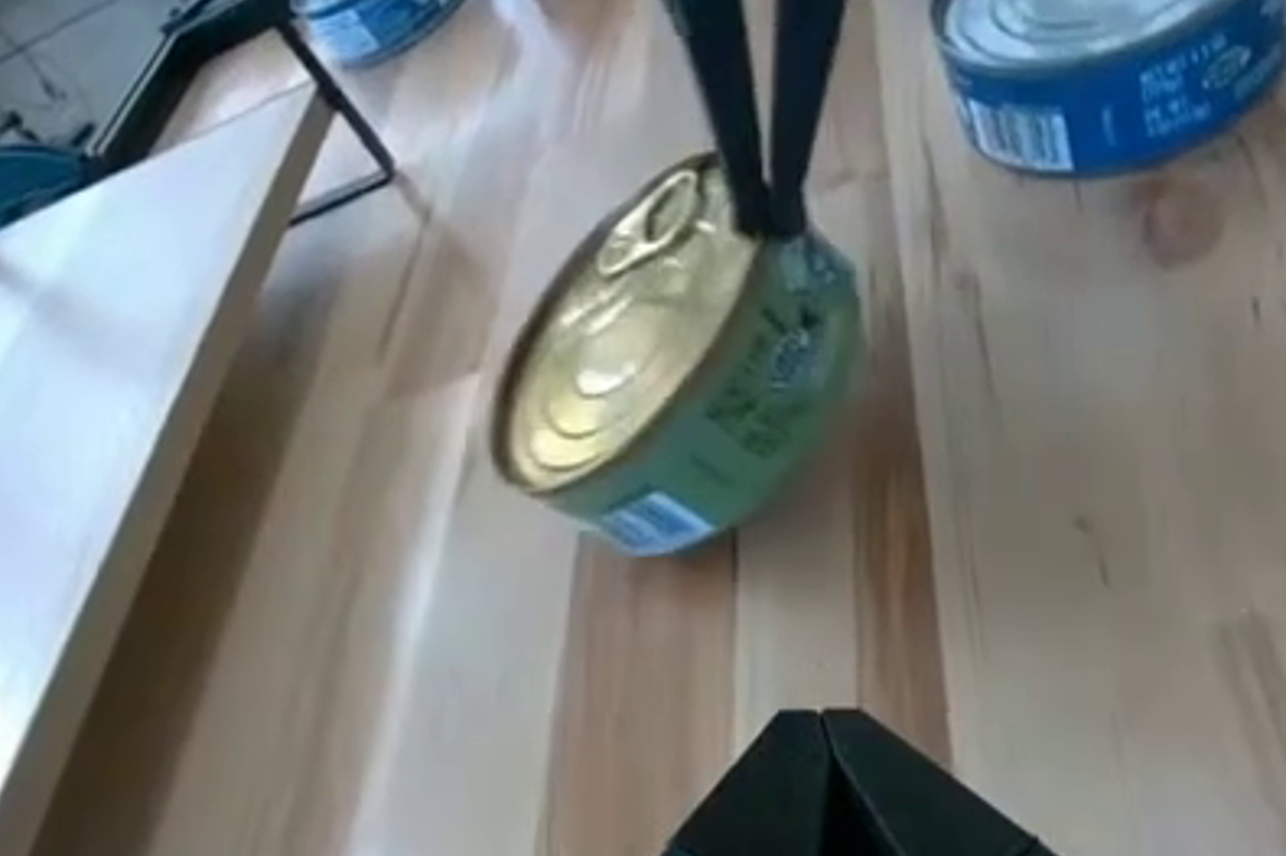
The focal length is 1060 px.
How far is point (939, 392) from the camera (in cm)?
24.2
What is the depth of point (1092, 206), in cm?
25.5
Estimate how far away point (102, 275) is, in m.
0.38
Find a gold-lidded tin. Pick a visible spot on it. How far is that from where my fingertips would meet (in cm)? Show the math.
Where the fingertips would meet: at (831, 764), depth: about 11.0 cm
Gold-lidded tin: at (659, 369), depth: about 20.5 cm
Forward = object depth - fingertip depth = 20.5 - 11.0 = 9.5 cm
Right of the fingertips: about -2.4 cm
Down from the fingertips: about -6.0 cm
Total distance = sqrt(forward^2 + right^2 + down^2) = sqrt(9.5^2 + (-2.4)^2 + (-6.0)^2) = 11.5 cm
